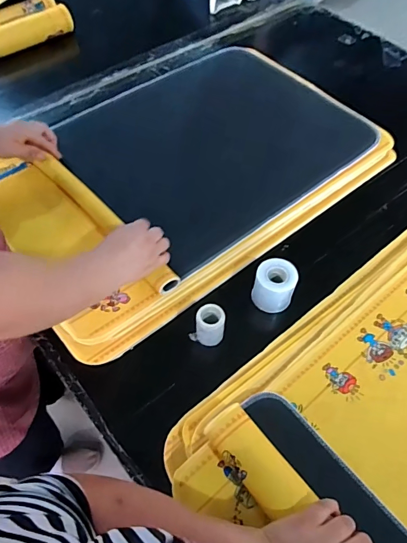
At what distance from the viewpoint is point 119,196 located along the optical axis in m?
1.04

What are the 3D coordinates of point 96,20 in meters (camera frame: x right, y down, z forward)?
(-0.319, -0.730, 1.296)

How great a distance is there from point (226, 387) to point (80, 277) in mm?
263

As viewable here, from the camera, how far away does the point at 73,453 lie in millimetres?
1302

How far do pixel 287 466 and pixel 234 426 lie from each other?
0.257ft

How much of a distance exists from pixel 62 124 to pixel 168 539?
89.7 centimetres

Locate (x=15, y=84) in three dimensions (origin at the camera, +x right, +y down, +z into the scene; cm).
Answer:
(-50.2, -48.3, 113.6)

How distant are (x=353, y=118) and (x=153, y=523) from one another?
957mm

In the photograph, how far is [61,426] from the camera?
1.30 meters

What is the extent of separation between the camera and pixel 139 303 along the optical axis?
0.65 meters

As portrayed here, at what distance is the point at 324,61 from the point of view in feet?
3.87

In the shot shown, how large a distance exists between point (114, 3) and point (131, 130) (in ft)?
1.92

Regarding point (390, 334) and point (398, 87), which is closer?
point (390, 334)

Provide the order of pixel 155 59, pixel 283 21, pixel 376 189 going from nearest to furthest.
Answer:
pixel 376 189 < pixel 155 59 < pixel 283 21

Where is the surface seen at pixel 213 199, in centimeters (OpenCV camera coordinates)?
(2.8, -18.0, 109.3)

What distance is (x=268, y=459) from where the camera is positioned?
44.4 cm

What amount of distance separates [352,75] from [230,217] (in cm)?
50.6

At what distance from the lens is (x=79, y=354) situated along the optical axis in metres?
0.60

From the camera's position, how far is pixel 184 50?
1.17 metres

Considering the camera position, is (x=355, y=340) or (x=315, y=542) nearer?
(x=315, y=542)

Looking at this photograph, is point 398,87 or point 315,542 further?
point 398,87

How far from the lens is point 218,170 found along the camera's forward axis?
108.9 centimetres

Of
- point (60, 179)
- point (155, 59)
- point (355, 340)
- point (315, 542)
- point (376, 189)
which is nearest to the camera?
point (315, 542)
